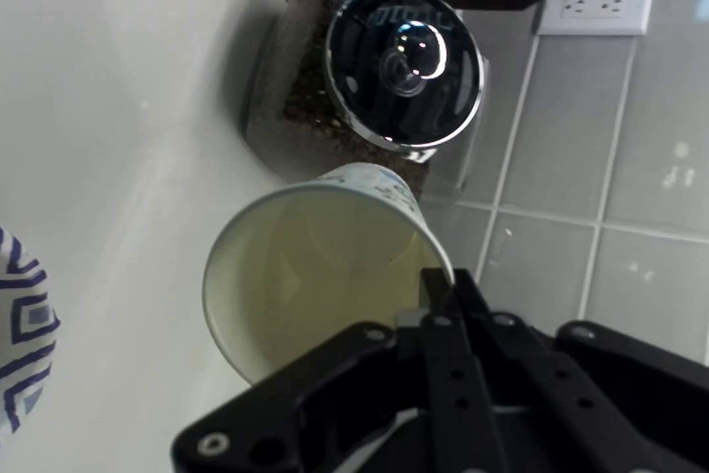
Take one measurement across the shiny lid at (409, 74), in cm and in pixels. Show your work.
Physical size ≈ 12.1 cm
Opposite edges: (327, 74), (482, 74)
Size in pixels = 482 - 327 = 155 px
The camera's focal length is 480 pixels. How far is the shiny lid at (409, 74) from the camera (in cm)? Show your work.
Depth = focal length · physical size / size in pixels = 480 · 12.1 / 155 = 37.5 cm
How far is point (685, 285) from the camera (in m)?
0.424
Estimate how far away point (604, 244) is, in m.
0.458
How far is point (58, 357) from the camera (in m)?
0.317
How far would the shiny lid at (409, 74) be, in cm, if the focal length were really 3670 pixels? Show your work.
Depth = focal length · physical size / size in pixels = 3670 · 12.1 / 155 = 286.5 cm
